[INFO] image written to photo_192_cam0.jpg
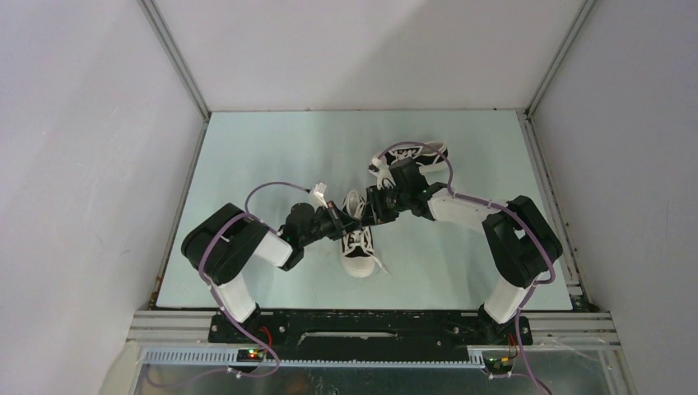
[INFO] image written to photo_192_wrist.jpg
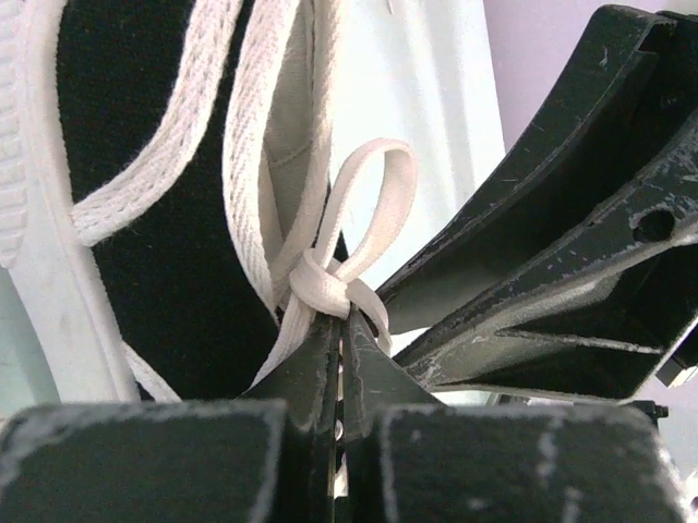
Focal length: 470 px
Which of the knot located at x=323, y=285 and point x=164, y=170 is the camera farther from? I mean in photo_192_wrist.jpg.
the knot located at x=323, y=285

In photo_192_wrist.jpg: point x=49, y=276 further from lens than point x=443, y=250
nope

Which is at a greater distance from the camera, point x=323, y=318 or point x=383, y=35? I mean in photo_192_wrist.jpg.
point x=383, y=35

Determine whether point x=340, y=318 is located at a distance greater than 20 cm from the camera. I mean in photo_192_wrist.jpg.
nope

